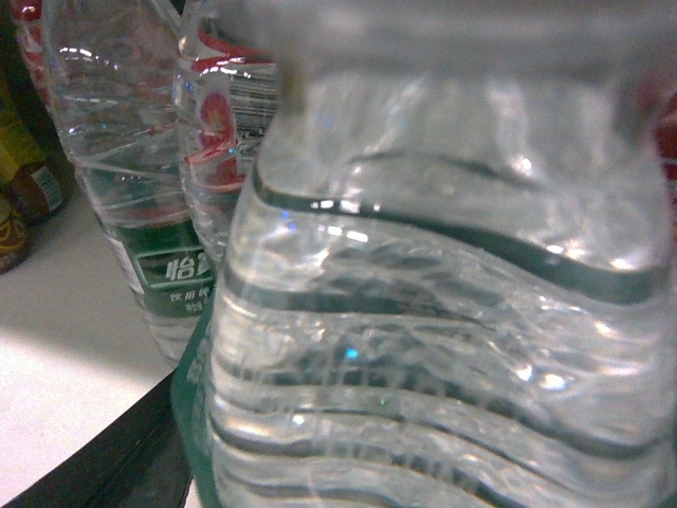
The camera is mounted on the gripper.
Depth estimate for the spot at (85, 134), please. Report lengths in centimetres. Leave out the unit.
15.8
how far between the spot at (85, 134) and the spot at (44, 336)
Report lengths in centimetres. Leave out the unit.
18.8
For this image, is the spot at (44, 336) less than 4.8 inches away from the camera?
no
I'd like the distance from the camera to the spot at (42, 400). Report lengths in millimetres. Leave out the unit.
245
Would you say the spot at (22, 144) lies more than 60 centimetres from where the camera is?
no
